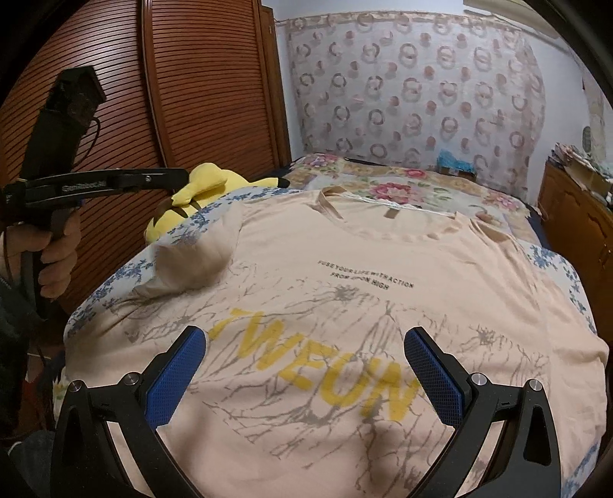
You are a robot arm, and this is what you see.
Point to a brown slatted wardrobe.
<192, 96>
